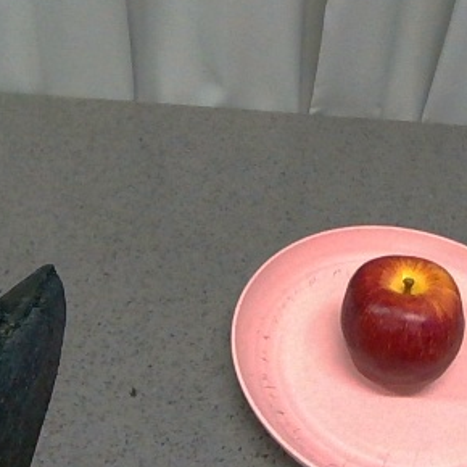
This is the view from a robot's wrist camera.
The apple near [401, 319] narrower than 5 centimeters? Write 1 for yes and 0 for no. 0
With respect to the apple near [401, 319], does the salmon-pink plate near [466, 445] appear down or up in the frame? down
